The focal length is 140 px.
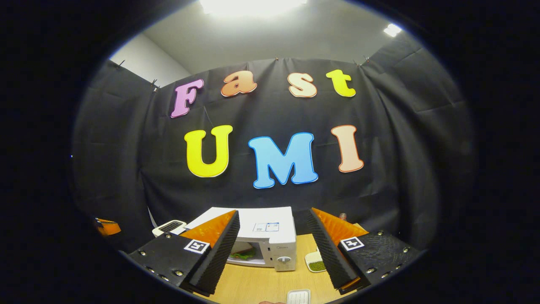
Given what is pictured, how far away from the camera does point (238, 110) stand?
0.70m

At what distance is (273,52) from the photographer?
1.43 m

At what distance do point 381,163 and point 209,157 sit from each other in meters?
1.01

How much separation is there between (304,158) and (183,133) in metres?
0.73

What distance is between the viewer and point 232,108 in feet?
2.31

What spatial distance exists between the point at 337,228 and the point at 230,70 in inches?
40.19

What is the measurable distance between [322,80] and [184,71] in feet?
7.11

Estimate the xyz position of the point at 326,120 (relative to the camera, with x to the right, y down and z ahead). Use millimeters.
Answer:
(317, -219, 695)

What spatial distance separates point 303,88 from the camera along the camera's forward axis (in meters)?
0.71

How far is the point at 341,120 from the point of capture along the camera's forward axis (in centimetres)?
68.8

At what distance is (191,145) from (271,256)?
0.73m

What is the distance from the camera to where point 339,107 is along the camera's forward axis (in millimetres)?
693

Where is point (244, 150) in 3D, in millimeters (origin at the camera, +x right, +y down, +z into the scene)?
(-136, -24, 692)

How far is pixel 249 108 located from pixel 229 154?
308 mm

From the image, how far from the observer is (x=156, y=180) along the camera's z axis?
2.054 feet

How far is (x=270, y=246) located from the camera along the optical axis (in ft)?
1.01

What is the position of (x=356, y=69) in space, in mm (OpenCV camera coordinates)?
(670, -753, 684)

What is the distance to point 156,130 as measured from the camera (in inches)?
26.07
